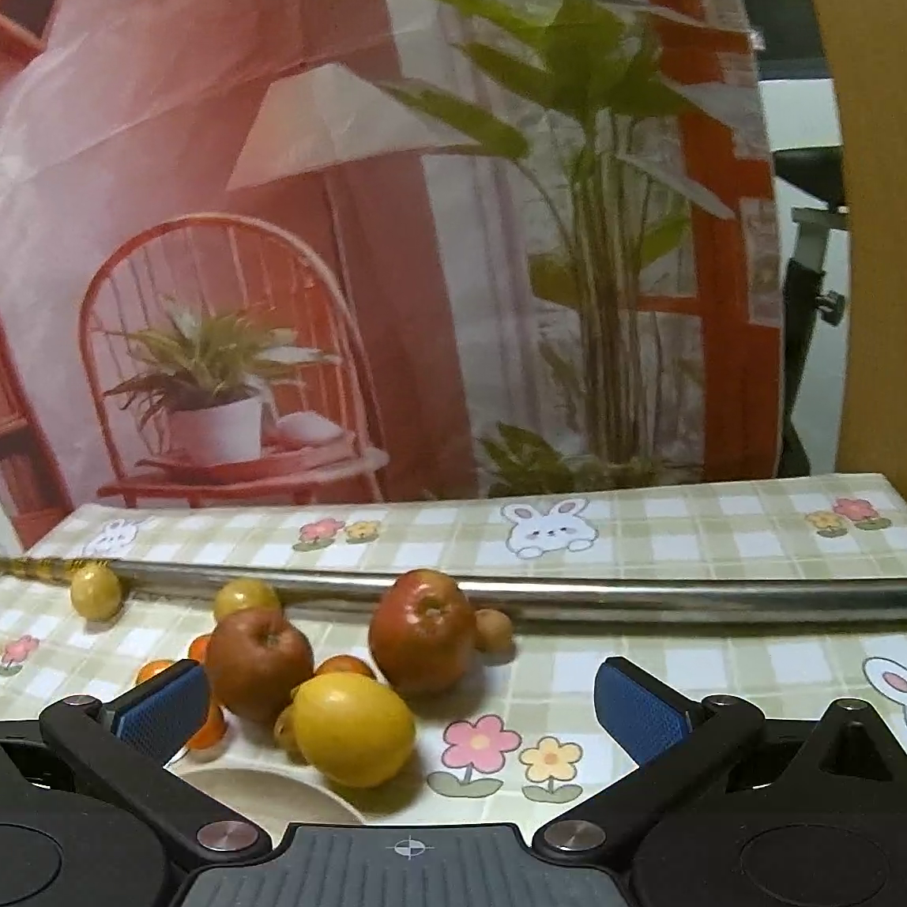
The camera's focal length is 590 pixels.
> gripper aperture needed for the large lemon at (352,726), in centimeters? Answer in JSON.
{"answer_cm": 6.2}
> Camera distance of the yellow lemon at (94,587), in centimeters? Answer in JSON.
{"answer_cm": 46.8}
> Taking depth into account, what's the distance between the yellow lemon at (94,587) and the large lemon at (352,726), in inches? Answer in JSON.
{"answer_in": 12.4}
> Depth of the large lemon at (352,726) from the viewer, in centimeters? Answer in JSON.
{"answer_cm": 27.8}
